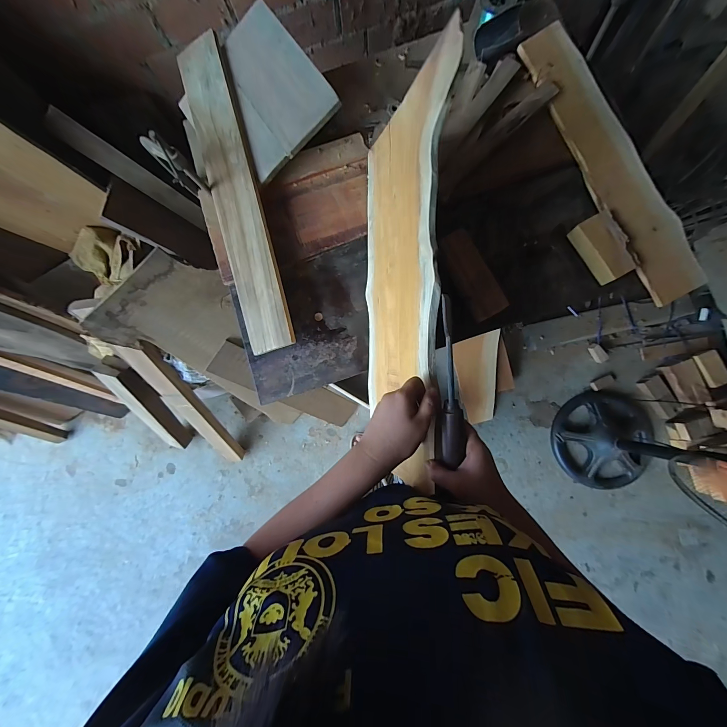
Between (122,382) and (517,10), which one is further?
(122,382)

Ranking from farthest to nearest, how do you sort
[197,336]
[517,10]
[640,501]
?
[640,501]
[197,336]
[517,10]

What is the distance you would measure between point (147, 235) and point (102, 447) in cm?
110.9

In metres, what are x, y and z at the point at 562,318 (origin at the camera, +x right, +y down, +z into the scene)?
(0.827, -0.187, 1.291)

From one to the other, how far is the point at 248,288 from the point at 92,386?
1091 millimetres

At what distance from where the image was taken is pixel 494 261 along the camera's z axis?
25.67 inches

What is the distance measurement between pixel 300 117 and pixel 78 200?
70.7 cm

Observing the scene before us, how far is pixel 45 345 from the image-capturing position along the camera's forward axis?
3.462 feet

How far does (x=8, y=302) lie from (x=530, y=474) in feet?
6.294

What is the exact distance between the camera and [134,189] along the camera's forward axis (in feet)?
2.957

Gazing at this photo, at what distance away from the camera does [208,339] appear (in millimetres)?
973

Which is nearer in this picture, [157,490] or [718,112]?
[718,112]

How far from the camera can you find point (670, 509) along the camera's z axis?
129.3 cm

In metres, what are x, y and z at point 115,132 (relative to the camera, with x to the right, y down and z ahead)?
(-0.728, -0.677, 0.912)

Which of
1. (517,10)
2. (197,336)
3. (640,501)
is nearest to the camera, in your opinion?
(517,10)

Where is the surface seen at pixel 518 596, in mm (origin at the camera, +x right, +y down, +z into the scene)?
(98, 147, 197)

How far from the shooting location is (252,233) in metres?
0.628

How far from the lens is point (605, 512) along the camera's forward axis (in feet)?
4.283

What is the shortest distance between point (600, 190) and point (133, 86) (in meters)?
1.211

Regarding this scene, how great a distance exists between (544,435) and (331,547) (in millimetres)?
1376

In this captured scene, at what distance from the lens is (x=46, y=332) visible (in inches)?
40.93

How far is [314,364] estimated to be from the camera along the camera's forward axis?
65.0 cm

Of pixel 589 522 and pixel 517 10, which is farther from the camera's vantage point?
pixel 589 522
